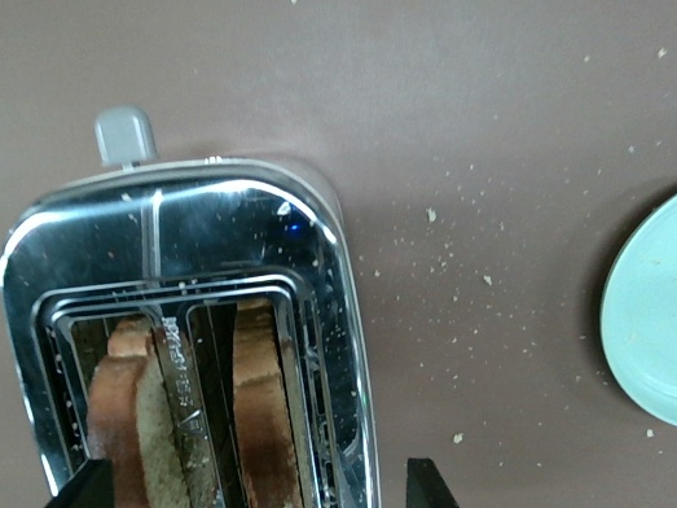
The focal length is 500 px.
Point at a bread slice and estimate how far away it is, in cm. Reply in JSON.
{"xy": [260, 411], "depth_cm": 17.6}
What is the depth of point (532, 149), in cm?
35.2
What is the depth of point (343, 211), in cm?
37.0
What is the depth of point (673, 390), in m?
0.380
